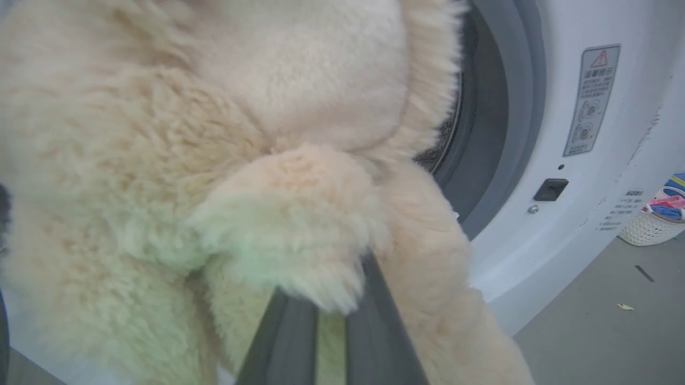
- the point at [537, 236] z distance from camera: 25.2 cm
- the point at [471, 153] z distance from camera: 22.9 cm
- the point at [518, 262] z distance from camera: 26.5 cm
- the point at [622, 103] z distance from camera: 17.3 cm
